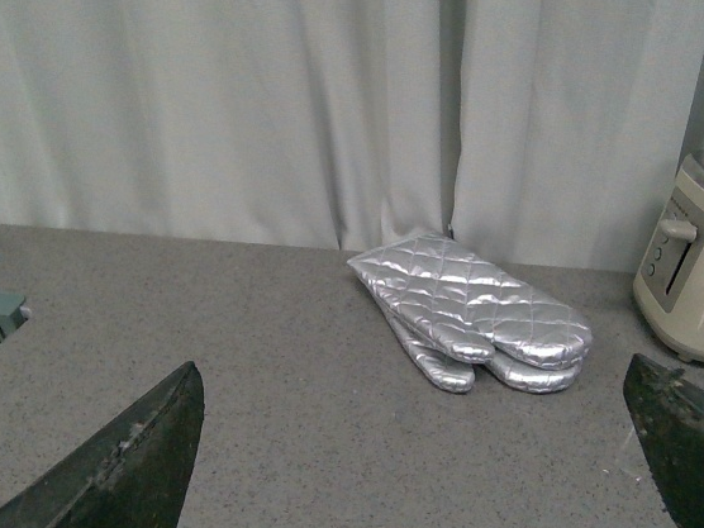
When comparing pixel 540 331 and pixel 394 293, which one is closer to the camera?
pixel 540 331

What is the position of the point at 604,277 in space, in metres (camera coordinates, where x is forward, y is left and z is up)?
(0.665, -0.337, -0.019)

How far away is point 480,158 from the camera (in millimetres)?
606

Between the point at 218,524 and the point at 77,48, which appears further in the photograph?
the point at 77,48

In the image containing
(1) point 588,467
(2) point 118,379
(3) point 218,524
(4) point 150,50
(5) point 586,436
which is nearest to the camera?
(3) point 218,524

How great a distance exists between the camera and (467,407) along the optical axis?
0.469 meters

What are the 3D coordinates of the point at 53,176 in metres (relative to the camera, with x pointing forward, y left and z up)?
(0.708, 0.414, 0.121)

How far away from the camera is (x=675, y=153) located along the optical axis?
574mm

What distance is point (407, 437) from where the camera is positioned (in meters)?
0.437

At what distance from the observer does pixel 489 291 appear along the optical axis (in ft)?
1.869

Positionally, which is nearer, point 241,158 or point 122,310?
point 122,310

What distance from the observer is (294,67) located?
0.593m

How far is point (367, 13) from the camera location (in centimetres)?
56.2

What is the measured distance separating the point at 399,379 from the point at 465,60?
1.148 ft

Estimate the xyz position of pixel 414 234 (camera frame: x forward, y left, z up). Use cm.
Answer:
(67.9, -8.4, 3.9)

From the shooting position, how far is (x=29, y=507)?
6.2 centimetres

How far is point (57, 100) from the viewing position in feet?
2.120

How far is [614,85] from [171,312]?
0.558 m

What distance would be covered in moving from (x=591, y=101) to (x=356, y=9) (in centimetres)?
28.2

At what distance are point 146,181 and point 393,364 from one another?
42.9 cm

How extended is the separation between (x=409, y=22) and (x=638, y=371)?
0.527 metres

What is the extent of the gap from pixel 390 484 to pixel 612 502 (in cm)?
17.4

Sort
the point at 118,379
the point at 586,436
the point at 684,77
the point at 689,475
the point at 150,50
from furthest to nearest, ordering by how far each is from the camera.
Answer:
the point at 150,50, the point at 684,77, the point at 118,379, the point at 586,436, the point at 689,475
